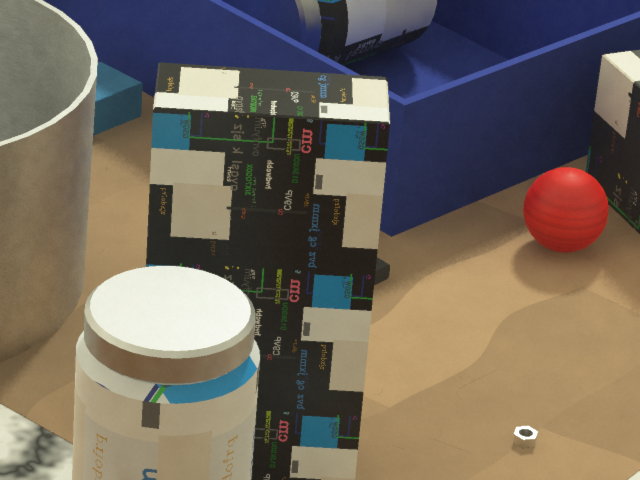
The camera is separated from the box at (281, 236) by 3.4 feet.
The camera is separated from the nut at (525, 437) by 3.8 feet.
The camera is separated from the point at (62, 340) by 3.9 feet.
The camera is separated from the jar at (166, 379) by 3.1 feet.
